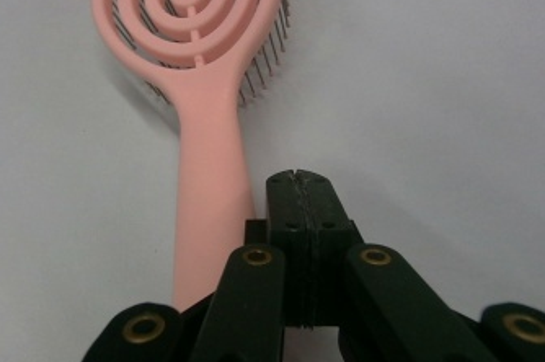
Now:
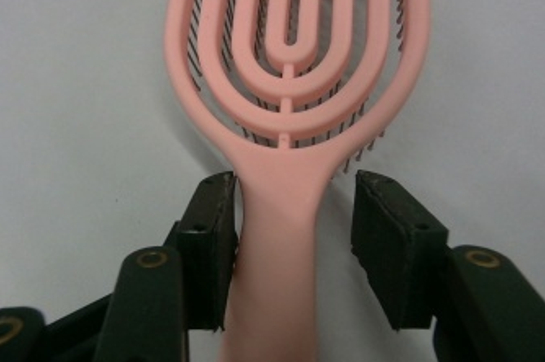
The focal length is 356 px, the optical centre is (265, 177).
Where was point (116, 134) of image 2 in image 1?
[80, 84]
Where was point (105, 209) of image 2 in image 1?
[67, 139]
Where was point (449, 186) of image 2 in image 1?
[351, 106]
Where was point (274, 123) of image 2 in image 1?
[189, 49]
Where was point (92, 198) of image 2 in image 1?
[57, 132]
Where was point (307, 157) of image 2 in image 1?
[218, 67]
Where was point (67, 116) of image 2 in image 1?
[42, 74]
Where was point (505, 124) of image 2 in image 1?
[399, 58]
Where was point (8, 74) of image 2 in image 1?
out of view
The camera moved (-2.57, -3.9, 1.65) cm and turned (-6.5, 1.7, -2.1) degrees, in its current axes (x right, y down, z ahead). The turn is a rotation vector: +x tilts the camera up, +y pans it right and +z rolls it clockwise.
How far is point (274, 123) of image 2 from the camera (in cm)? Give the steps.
Same point in image 1: (189, 49)
Lens distortion: small
Without the rotation = (189, 49) rotated by (6.5, -1.7, 2.1) degrees = (180, -3)
Parallax in y = -3 - 123 = -126 px
Pixels from centre = -3 - 177 = -180 px
Depth = (focal length * move down - pixels from centre * move ahead) / parallax = (356 * (-3.9) - (-180) * 1.65) / (-126) = (-1388.4 - (-297)) / (-126) = -1091.4 / (-126) = 8.7 cm
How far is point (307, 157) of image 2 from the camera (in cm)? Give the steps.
Same point in image 1: (218, 67)
Lens distortion: small
Without the rotation = (218, 67) rotated by (6.5, -1.7, 2.1) degrees = (210, 18)
Parallax in y = 18 - 157 = -139 px
Pixels from centre = 18 - 177 = -159 px
Depth = (focal length * move down - pixels from centre * move ahead) / parallax = (356 * (-3.9) - (-159) * 1.65) / (-139) = (-1388.4 - (-262.35)) / (-139) = -1126.05 / (-139) = 8.1 cm
